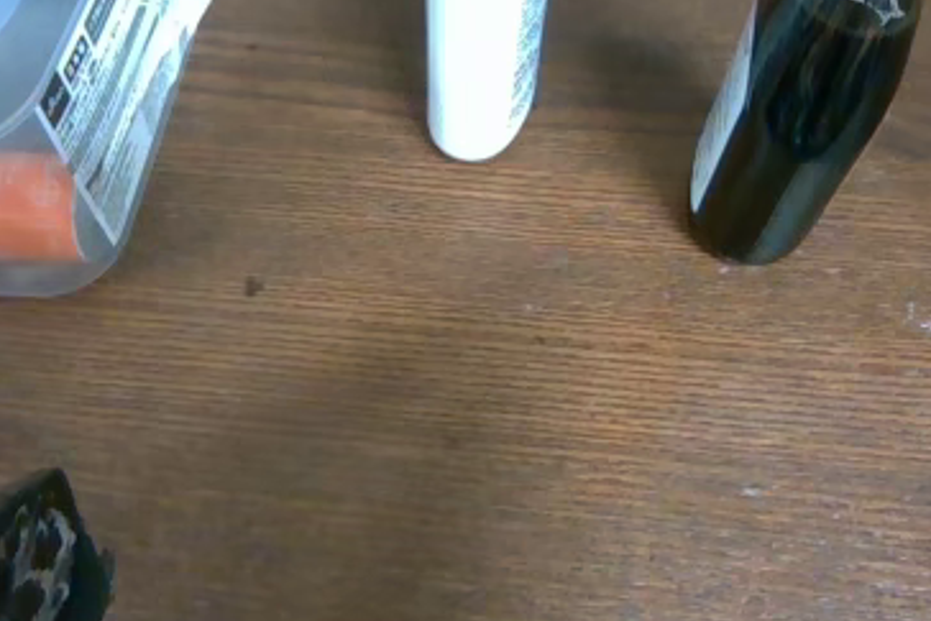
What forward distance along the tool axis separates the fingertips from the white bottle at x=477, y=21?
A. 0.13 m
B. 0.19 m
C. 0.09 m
A
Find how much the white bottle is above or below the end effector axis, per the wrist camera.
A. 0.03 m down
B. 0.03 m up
B
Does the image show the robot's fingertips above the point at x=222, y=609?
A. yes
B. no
A
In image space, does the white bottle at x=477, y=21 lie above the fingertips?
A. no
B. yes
B
